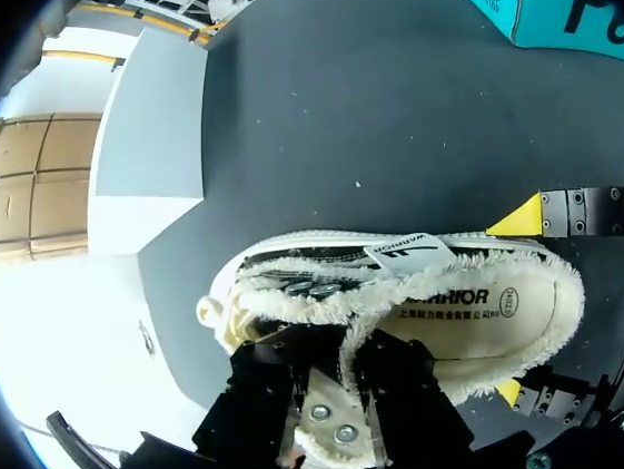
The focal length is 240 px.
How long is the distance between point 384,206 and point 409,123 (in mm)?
63

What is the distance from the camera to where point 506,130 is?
10.2cm

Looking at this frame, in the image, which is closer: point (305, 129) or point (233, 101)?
point (305, 129)

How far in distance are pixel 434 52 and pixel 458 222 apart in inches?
5.21

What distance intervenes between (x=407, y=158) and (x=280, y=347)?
13.5cm

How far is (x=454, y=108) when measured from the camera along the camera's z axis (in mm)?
121

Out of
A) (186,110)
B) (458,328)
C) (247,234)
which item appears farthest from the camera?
(186,110)

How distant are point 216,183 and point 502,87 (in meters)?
0.29

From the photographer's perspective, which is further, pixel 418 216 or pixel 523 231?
pixel 418 216

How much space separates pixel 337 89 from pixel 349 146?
0.06 meters

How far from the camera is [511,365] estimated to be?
7.4 cm

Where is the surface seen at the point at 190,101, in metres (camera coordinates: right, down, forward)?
(-0.176, -0.187, 0.263)

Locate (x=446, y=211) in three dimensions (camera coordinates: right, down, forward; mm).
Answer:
(84, -15, 131)

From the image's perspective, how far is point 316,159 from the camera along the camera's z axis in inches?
7.11

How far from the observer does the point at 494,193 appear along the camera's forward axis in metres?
0.11

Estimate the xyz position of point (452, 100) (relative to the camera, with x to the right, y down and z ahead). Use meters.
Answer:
(0.093, -0.093, 0.121)

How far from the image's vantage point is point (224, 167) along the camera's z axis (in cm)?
24.6

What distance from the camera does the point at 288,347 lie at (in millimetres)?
85

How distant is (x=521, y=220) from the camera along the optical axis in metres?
0.08

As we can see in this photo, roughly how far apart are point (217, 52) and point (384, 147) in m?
0.33

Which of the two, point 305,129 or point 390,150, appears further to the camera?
point 305,129

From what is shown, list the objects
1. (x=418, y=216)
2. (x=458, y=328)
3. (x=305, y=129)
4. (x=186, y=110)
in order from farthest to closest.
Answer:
(x=186, y=110)
(x=305, y=129)
(x=418, y=216)
(x=458, y=328)

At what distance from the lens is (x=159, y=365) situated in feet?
3.04
